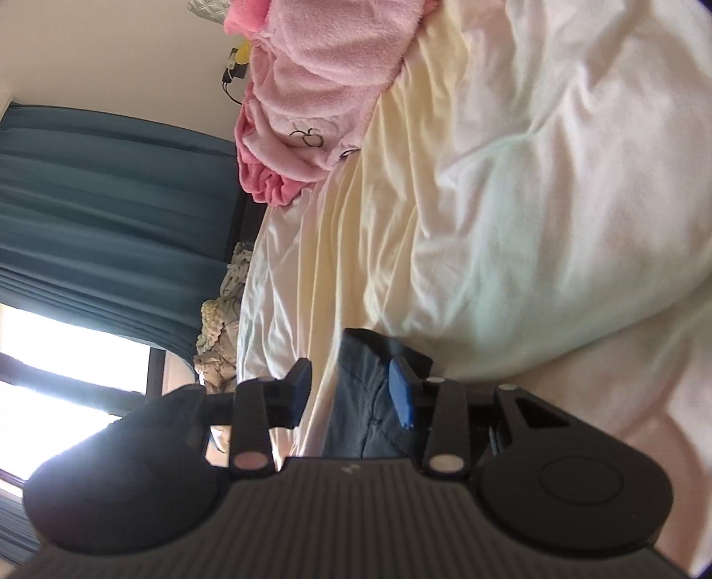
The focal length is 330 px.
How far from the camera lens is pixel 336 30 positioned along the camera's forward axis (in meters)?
0.253

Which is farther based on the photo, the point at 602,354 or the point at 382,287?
the point at 382,287

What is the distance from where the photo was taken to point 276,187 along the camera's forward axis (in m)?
0.529

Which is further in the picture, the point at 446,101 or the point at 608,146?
the point at 446,101

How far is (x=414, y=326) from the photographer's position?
0.214 meters

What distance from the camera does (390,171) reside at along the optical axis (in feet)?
0.948

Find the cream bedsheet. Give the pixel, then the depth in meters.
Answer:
[490,201], 0.168 meters

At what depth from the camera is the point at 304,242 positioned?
0.435 meters

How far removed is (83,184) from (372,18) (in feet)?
5.934

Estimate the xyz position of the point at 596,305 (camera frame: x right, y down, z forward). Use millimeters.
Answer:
(96, 7, 103)

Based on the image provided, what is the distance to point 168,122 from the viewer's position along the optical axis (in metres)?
1.506

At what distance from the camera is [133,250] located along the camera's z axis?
1.415 m

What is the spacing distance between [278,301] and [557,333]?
1.357 feet

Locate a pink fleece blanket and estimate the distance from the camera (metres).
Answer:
[321, 89], 0.354 metres

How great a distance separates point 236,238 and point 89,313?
0.872 meters

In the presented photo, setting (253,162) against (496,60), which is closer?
(496,60)

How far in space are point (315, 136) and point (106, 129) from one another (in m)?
1.728

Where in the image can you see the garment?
(370,401)

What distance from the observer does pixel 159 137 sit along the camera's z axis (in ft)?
4.926

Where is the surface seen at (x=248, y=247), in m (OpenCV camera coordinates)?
(-0.336, -0.131, 1.071)
